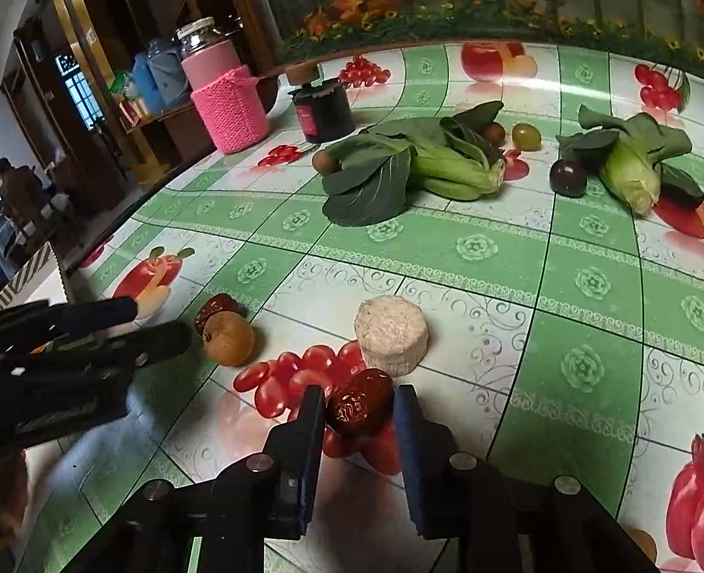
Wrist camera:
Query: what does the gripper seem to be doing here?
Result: picking up a wrinkled red date
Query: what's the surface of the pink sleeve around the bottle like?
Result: It has a bumpy, knitted-looking texture.
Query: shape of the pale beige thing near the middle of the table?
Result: short, stubby cylinder
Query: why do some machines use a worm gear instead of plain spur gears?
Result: A worm gear gives a large speed reduction and high torque in a compact space.
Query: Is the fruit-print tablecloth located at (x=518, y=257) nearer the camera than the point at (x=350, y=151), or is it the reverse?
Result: That's the fruit-print tablecloth located at (x=518, y=257).
